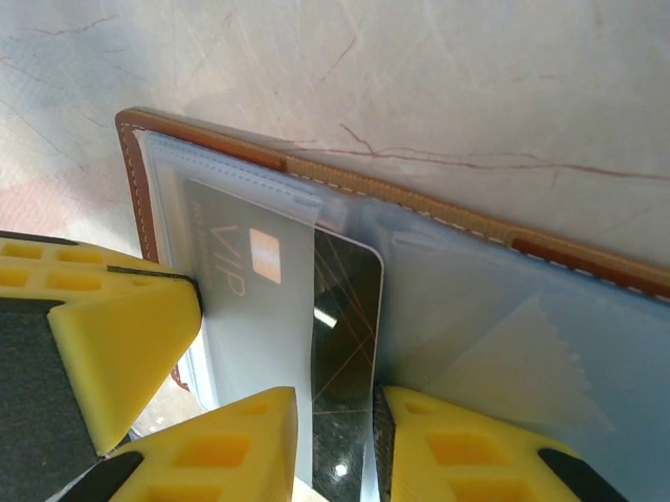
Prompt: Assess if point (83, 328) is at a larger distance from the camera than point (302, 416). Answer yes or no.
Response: No

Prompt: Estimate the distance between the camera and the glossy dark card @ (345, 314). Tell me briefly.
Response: Depth: 0.084m.

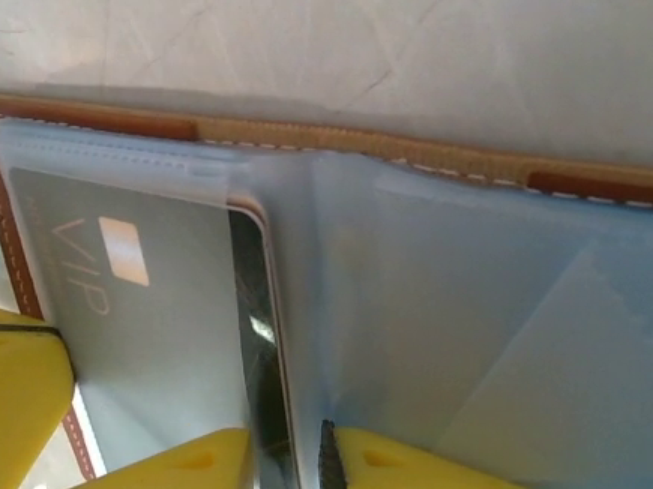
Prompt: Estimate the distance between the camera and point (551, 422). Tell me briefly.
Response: Depth: 0.075m.

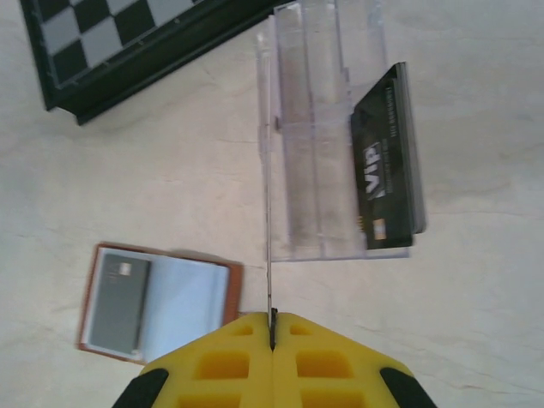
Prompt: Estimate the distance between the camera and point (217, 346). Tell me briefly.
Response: Depth: 0.071m.

